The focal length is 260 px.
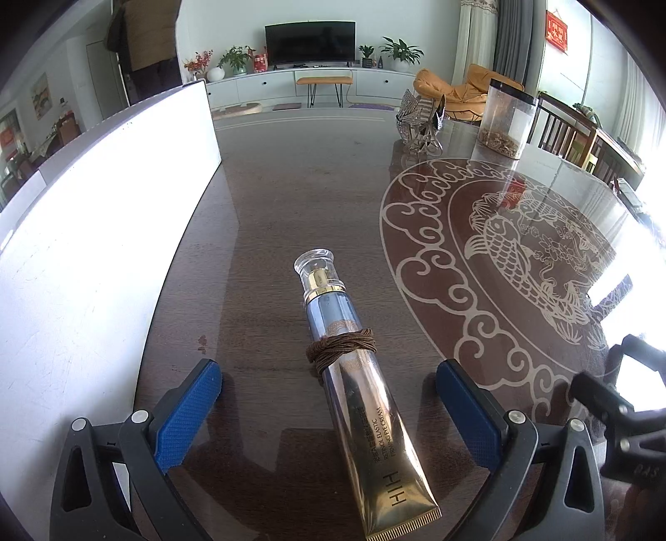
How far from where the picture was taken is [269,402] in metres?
0.121

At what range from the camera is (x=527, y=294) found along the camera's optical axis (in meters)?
0.156

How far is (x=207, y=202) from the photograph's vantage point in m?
0.223

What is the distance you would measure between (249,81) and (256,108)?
412 mm

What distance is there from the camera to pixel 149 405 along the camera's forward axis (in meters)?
0.114

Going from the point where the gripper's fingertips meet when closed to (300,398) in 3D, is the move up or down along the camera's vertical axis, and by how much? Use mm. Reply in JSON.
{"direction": "down", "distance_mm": 21}

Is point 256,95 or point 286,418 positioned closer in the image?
point 286,418

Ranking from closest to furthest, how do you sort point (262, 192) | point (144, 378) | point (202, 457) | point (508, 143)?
point (202, 457) < point (144, 378) < point (262, 192) < point (508, 143)

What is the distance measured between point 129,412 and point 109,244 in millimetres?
98

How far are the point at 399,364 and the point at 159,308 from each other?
0.162 metres

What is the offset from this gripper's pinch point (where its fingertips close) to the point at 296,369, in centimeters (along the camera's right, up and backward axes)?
(-1.6, -0.8, -0.1)

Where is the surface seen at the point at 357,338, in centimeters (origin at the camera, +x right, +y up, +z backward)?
(1.3, -2.1, -10.5)

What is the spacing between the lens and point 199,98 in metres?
0.180

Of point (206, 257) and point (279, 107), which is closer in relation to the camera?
point (206, 257)

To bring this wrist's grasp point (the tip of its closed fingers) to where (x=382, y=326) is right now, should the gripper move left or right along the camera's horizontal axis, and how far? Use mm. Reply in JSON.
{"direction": "right", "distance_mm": 32}

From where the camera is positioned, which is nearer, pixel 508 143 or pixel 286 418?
pixel 286 418

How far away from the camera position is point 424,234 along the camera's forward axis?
7.52 inches

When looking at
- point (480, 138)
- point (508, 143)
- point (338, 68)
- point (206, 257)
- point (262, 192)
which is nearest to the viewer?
point (206, 257)

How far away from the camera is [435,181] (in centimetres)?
24.2

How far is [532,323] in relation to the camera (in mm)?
141

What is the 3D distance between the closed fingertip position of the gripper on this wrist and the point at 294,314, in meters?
0.034

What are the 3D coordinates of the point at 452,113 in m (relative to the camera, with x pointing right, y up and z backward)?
(0.902, 1.260, -1.362)

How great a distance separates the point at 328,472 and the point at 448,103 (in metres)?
2.054

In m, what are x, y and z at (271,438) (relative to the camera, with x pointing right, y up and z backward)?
(-0.028, -0.074, -0.109)

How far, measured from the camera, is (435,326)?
144 millimetres

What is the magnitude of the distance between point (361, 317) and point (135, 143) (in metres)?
0.184

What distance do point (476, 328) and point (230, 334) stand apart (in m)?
0.152
